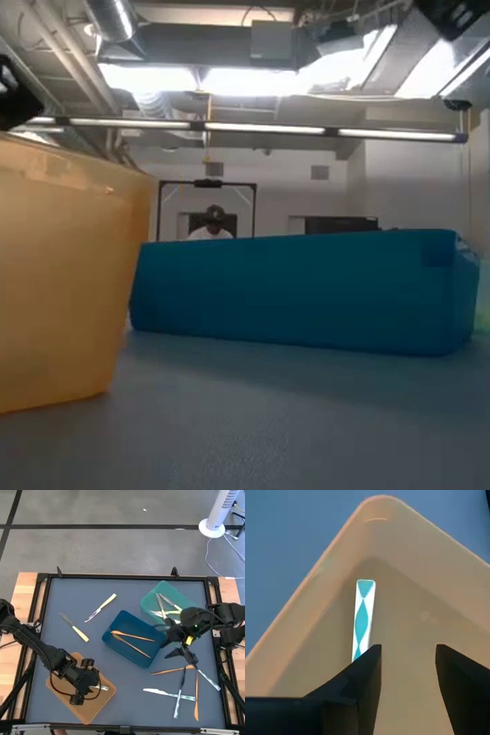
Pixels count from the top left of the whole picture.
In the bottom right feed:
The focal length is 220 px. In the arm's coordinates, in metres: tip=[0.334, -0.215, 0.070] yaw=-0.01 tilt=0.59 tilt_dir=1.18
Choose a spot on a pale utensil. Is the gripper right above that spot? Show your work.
Pale utensil: at (364, 619)
Going straight down, the gripper lands at: (379, 655)
Offset right in the image: about -0.014 m
Offset up in the image: about 0.027 m
Image right, in the arm's axes = (cos(yaw), sin(yaw)) = (cos(-0.01), sin(-0.01)) = (1.000, -0.010)
Image up, in the arm's axes = (-sin(yaw), cos(yaw)) = (0.010, 1.000)
Move = offset right * image right + offset up * image up = -0.014 * (1.000, -0.010) + 0.027 * (0.010, 1.000) = (-0.014, 0.027) m
Target = tip + move = (0.334, -0.215) + (-0.014, 0.027) = (0.320, -0.188) m
Distance to move = sqrt((-0.014)^2 + 0.027^2) = 0.030 m
Lined up (within 0.02 m)? 0.030 >= 0.02, so no
